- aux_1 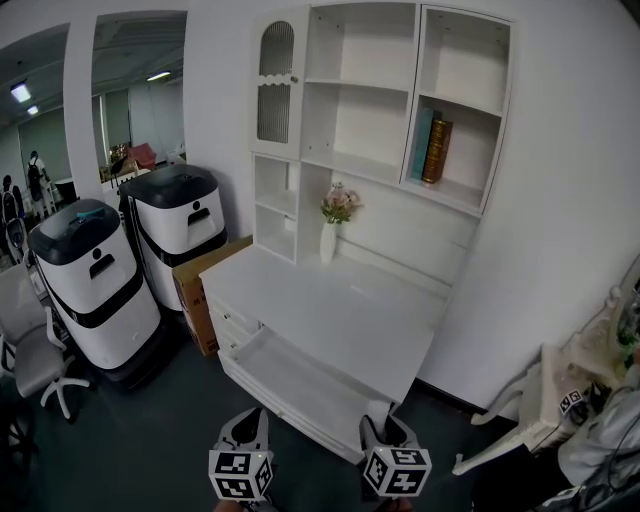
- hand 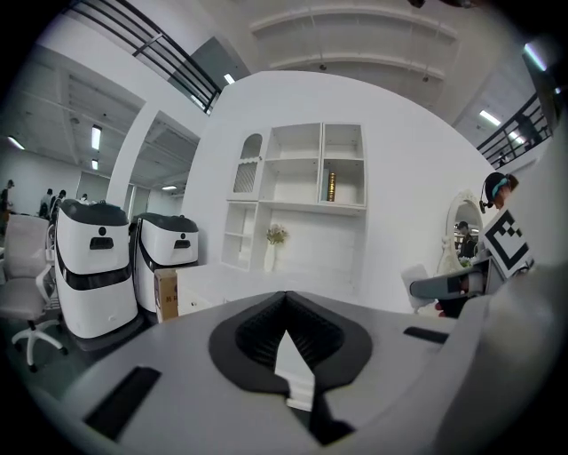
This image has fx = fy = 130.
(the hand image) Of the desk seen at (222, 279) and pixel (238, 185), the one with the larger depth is pixel (238, 185).
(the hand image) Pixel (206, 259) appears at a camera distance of 133.4 centimetres.
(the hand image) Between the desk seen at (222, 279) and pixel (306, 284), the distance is 50.7 centimetres.
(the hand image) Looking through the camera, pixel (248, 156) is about 97.0 centimetres away.
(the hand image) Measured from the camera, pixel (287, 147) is 112.3 centimetres away.
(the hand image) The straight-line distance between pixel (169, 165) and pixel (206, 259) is 327.8 centimetres.
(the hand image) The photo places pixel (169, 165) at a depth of 269.9 centimetres.
